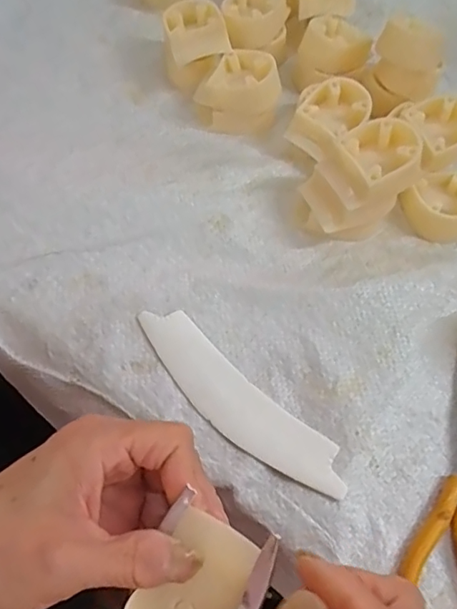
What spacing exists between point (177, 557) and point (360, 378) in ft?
0.53

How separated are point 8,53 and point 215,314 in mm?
304

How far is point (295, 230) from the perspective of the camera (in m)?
0.36

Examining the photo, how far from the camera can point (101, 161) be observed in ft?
1.22

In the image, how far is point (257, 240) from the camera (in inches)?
14.01

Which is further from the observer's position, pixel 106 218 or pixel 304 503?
pixel 106 218

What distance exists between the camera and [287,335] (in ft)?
1.06

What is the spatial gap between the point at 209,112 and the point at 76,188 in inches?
4.79

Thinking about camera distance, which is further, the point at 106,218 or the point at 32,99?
the point at 32,99

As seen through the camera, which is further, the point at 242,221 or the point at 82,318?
the point at 242,221

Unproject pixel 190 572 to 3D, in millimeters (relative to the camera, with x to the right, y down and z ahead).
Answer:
(-15, 103, 194)

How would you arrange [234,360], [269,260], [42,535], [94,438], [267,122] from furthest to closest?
[267,122]
[269,260]
[234,360]
[94,438]
[42,535]

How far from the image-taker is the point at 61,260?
33.9 cm

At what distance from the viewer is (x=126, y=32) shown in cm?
45.7

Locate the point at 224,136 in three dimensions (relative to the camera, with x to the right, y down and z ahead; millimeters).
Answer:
(-3, -133, 400)

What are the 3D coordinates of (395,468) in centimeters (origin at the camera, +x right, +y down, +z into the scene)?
(9.6, 9.4, 28.8)

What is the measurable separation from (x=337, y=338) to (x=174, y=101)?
0.772 ft

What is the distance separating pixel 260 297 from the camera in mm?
336

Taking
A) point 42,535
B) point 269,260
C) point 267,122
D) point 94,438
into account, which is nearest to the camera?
point 42,535

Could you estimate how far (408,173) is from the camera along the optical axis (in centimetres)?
31.6

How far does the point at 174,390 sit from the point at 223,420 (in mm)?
35

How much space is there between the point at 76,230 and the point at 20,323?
0.07 m

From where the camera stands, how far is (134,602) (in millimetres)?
204
